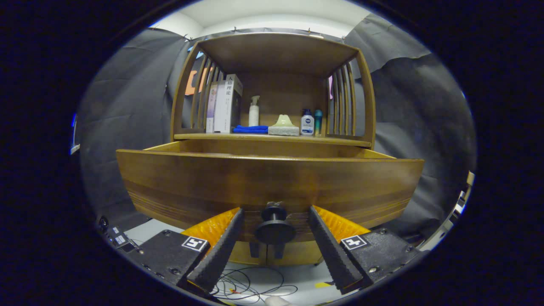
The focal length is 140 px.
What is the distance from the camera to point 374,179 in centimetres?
13.8

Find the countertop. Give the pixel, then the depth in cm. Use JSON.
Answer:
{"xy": [238, 137], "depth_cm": 29.8}

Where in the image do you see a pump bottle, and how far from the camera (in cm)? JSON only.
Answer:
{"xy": [253, 111], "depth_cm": 57.1}

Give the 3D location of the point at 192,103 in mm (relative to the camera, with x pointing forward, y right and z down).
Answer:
(363, -278, -197)

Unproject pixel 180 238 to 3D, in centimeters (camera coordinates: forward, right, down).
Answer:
(5.7, -6.5, 6.5)

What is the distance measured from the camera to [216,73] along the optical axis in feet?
1.492

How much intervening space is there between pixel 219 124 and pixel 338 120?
464 mm

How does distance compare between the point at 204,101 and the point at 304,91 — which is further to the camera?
the point at 304,91

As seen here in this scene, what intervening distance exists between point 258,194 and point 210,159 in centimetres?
6.4

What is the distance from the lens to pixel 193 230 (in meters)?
0.078

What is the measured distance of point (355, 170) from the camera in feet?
0.436

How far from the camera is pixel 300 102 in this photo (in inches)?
24.18

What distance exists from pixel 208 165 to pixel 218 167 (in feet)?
0.038

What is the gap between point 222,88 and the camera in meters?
0.435

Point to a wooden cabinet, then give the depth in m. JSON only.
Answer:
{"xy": [272, 55], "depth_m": 0.399}

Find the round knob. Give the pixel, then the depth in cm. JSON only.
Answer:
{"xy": [275, 227], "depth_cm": 10.2}

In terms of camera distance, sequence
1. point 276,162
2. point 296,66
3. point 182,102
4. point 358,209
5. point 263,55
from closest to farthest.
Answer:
point 276,162 < point 358,209 < point 182,102 < point 263,55 < point 296,66

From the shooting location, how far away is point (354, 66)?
2.485ft

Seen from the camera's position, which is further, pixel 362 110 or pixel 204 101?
pixel 362 110

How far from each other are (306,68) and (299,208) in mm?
650

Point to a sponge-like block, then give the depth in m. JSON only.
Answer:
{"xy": [283, 129], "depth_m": 0.301}

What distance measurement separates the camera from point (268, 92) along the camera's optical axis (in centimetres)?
59.9
